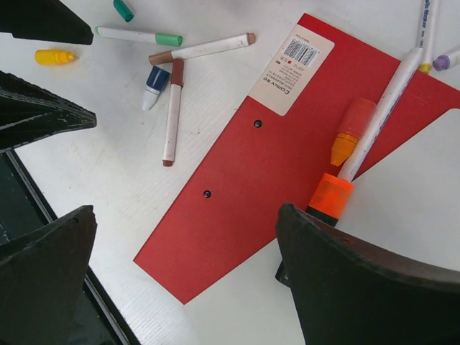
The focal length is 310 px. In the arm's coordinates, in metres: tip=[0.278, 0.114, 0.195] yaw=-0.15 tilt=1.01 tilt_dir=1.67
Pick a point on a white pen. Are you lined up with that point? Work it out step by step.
White pen: at (386, 108)
Going straight down, the gripper lands at: (249, 206)
Error right in the image ≈ 0.116 m
Error up in the image ≈ 0.081 m
Image right, in the arm's axes = (cos(yaw), sin(yaw)) = (cos(-0.15), sin(-0.15)) = (0.989, -0.149)
Image up, in the arm's axes = (-sin(yaw), cos(yaw)) = (0.149, 0.989)
Move = error right · image right + error up · image up = 0.116 · (0.989, -0.149) + 0.081 · (0.149, 0.989) = (0.127, 0.063) m
New position = tip + move = (0.278, 0.114) + (0.127, 0.063) = (0.405, 0.177) m
Length of the move = √(0.127² + 0.063²) = 0.142 m
Lined up (within 0.02 m)? 0.142 ≥ 0.02, so no
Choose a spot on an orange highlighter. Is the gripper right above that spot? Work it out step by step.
Orange highlighter: at (331, 198)
Going straight down, the gripper lands at: (249, 206)
Error right in the image ≈ 0.072 m
Error up in the image ≈ 0.007 m
Image right, in the arm's axes = (cos(yaw), sin(yaw)) = (cos(-0.15), sin(-0.15)) = (0.989, -0.149)
Image up, in the arm's axes = (-sin(yaw), cos(yaw)) = (0.149, 0.989)
Move = error right · image right + error up · image up = 0.072 · (0.989, -0.149) + 0.007 · (0.149, 0.989) = (0.072, -0.004) m
New position = tip + move = (0.278, 0.114) + (0.072, -0.004) = (0.350, 0.110) m
Length of the move = √(0.072² + (-0.004)²) = 0.072 m
Lined up (within 0.02 m)? 0.072 ≥ 0.02, so no
